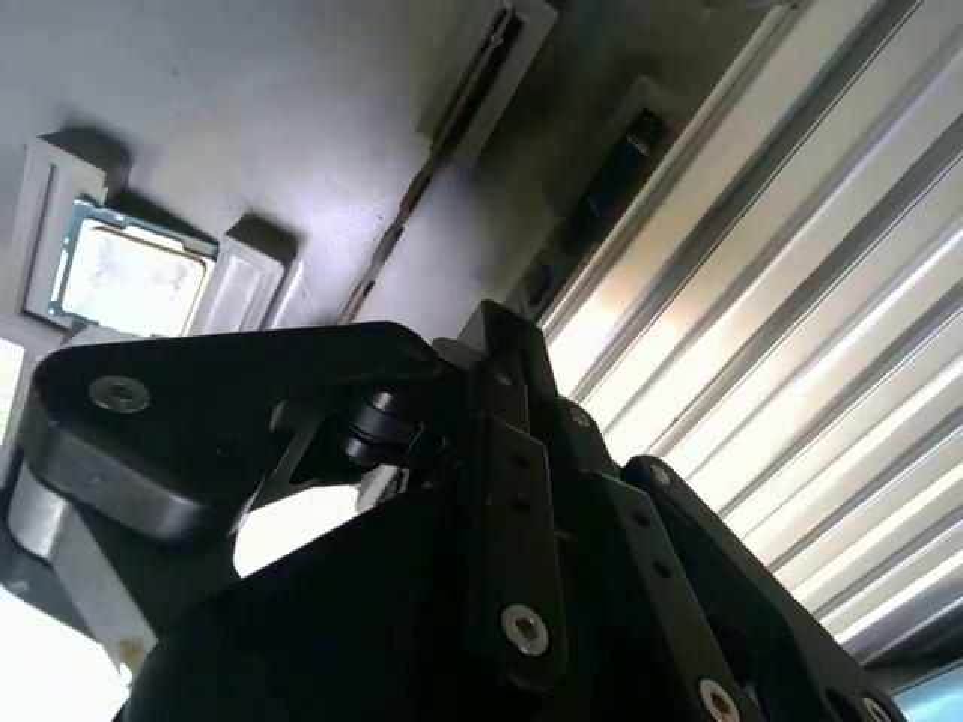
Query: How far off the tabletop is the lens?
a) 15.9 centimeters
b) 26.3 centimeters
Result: a) 15.9 centimeters
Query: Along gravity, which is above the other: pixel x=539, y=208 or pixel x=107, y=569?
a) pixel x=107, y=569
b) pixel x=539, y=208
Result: a) pixel x=107, y=569
